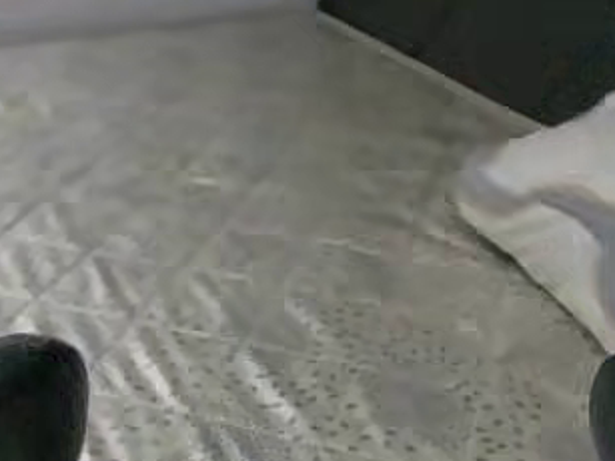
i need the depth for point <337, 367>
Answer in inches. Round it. 25
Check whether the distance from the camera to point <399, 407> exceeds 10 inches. yes
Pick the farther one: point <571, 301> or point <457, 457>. point <571, 301>
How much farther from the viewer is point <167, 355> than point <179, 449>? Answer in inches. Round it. 4
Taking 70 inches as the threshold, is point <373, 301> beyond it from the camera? no
